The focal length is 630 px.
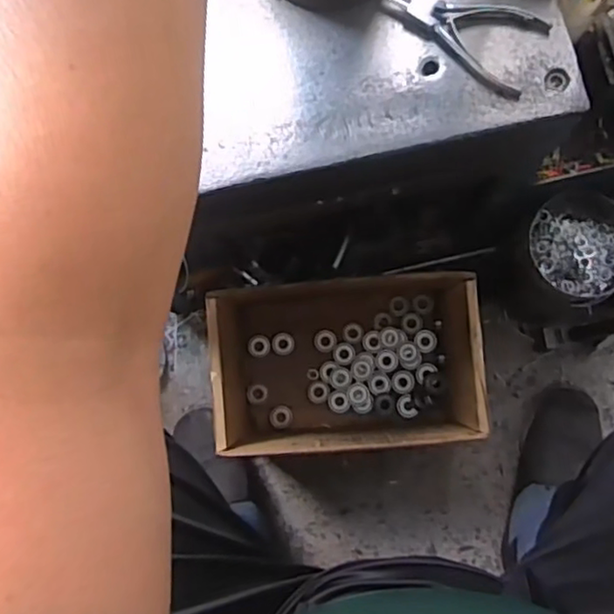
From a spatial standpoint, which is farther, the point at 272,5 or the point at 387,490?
the point at 387,490

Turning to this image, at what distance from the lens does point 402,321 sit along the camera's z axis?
2.876ft

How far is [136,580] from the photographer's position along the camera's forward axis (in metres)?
0.202

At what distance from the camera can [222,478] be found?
829 mm

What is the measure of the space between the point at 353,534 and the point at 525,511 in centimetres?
23.3

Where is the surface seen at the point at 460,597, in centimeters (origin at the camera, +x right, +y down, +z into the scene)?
(11.3, 21.3, 46.8)

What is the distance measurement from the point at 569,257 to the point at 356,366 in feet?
1.029

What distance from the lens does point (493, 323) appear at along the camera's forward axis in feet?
2.960

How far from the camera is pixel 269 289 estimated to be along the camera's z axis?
727 millimetres

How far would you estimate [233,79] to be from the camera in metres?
0.516

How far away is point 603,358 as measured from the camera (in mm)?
900

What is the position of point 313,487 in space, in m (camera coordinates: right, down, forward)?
(0.010, 0.253, 0.893)

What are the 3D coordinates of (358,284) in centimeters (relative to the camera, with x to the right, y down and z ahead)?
(6.1, -2.8, 74.2)

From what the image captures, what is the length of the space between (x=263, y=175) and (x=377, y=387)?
0.450m

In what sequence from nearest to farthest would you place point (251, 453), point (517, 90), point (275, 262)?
point (517, 90) < point (251, 453) < point (275, 262)

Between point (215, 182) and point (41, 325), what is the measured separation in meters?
0.329

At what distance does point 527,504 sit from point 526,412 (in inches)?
5.24

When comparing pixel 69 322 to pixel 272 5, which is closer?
pixel 69 322

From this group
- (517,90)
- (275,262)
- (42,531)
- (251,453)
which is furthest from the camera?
(275,262)

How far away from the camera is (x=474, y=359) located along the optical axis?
28.02 inches

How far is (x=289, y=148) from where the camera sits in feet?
1.651

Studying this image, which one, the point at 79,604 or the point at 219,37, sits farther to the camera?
the point at 219,37

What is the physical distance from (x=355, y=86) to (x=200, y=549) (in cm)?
39.2
